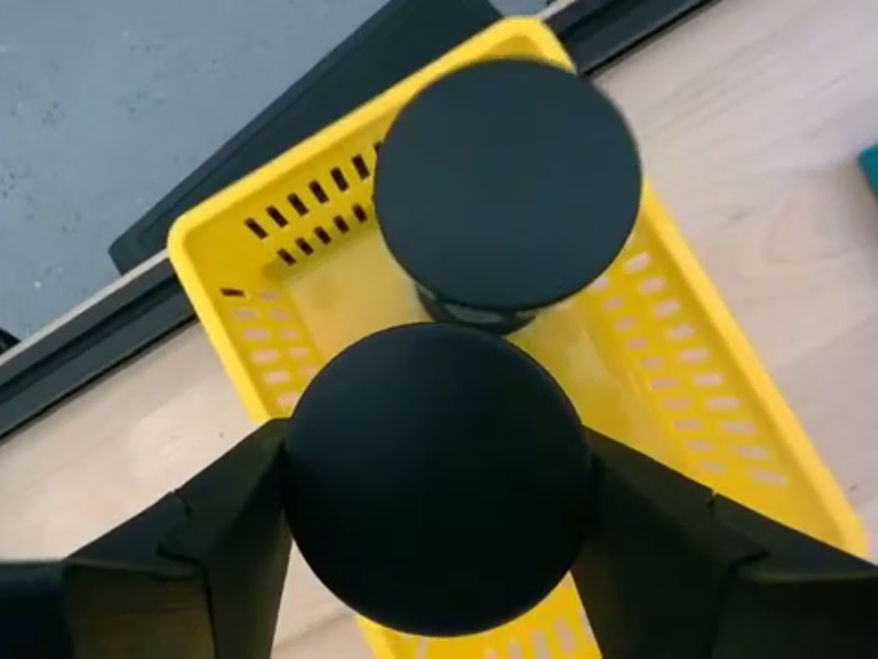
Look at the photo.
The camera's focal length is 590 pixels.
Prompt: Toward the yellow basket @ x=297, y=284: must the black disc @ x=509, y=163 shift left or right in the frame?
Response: left

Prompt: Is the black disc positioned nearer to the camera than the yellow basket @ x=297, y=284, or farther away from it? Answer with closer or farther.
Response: closer

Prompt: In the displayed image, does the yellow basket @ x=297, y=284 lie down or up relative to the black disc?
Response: down

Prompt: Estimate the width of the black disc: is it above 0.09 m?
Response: no

